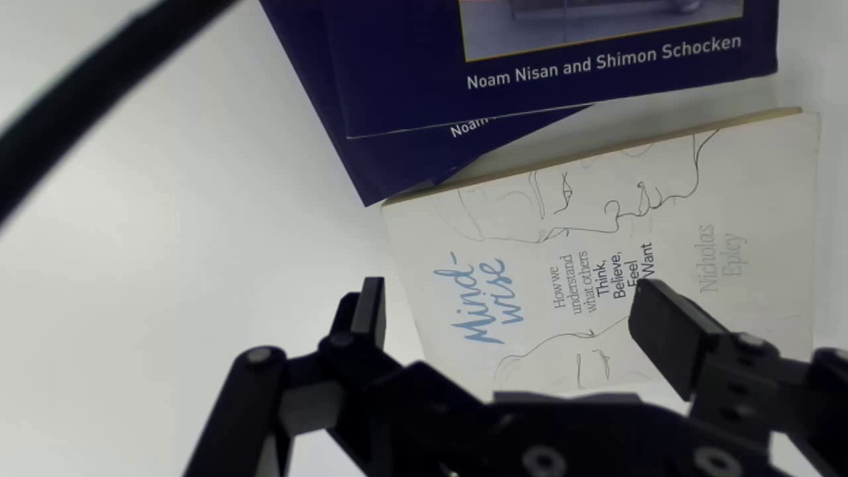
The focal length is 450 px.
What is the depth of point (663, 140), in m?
0.245
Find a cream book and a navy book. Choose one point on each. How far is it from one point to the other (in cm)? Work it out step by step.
Cream book: at (528, 246), depth ≈ 27.6 cm
Navy book: at (446, 61), depth ≈ 22.0 cm
Difference in the image plane ≈ 10.5 cm
Depth difference = 27.6 - 22.0 = 5.6 cm
Distance = √(difference in the image plane² + depth difference²) = √(10.5² + 5.6²) = 11.9 cm
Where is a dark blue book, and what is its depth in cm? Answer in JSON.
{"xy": [393, 161], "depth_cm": 25.8}
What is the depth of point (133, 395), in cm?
37.5
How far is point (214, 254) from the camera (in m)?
0.325
